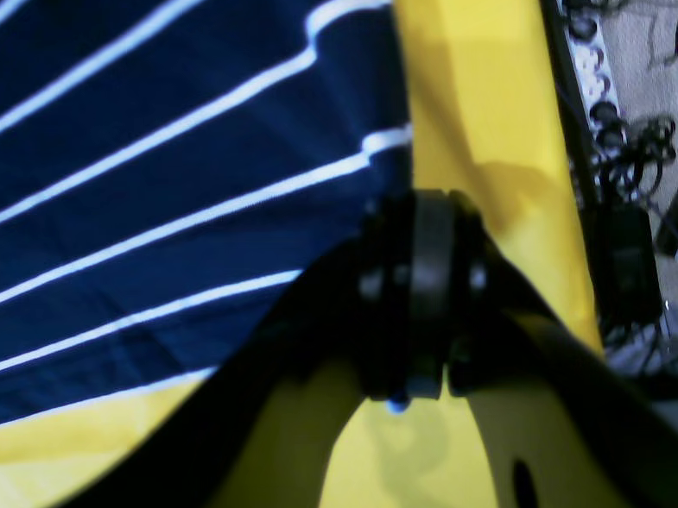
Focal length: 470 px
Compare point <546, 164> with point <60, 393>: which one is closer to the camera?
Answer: That would be point <546, 164>.
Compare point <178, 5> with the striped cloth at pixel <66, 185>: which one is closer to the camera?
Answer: That would be point <178, 5>.
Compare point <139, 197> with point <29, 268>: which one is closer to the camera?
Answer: That would be point <139, 197>.
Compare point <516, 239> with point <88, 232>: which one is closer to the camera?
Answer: That would be point <516, 239>.
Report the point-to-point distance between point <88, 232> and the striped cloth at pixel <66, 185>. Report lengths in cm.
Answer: I'd say 1.8 cm.
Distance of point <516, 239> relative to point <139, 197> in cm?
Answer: They're about 12.8 cm apart.
